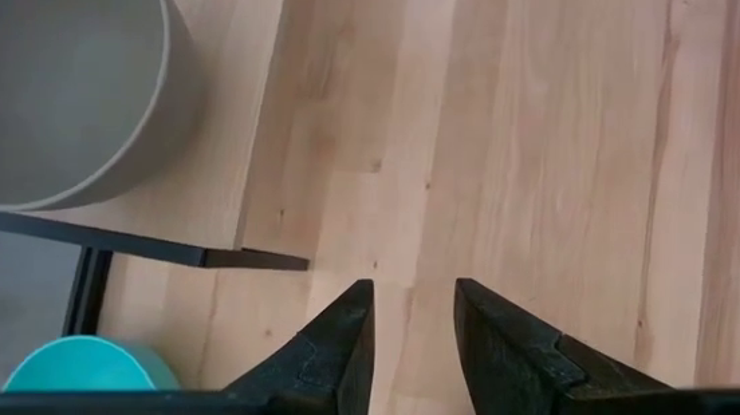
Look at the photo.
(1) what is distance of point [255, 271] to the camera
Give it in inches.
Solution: 16.0 in
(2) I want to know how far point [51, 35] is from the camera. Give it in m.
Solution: 0.257 m
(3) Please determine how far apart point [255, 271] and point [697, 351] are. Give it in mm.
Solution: 384 mm
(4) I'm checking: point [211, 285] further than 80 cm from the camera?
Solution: no
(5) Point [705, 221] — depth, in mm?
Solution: 352 mm
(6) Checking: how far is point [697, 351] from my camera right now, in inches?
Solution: 13.3 in
